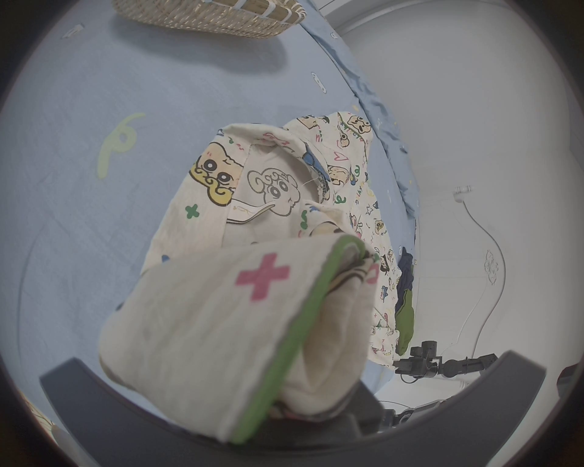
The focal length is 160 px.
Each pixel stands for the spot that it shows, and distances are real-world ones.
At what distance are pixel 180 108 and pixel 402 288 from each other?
68.9 centimetres

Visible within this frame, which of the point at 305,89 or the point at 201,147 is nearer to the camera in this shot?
the point at 201,147

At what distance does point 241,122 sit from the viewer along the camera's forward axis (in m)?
0.12

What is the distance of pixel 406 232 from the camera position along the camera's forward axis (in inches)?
28.23

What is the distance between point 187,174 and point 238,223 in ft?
0.18

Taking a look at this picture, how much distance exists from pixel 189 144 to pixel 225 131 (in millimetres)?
42

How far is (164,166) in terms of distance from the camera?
8.1 cm

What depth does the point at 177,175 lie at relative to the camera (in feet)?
0.29

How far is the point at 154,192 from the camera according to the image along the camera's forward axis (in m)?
0.08

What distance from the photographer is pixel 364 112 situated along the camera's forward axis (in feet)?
1.46

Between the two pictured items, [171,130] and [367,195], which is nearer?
[171,130]

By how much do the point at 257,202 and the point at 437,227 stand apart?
4.514 feet

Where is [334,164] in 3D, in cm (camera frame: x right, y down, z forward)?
(6.5, -10.6, 22.5)

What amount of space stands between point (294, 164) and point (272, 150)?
1.14 inches

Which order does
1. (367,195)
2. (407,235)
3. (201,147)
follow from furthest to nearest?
1. (407,235)
2. (367,195)
3. (201,147)

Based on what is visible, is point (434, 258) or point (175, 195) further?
point (434, 258)

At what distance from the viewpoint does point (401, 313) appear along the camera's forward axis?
0.44m

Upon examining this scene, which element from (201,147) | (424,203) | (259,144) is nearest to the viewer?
(201,147)

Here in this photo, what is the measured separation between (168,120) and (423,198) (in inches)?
65.37

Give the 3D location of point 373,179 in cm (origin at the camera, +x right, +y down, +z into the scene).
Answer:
(21.6, -14.3, 37.4)

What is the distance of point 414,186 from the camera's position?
723 mm

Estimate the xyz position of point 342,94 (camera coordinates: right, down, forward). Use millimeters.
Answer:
(138, -375, 326)

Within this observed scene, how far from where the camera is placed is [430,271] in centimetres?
82.2
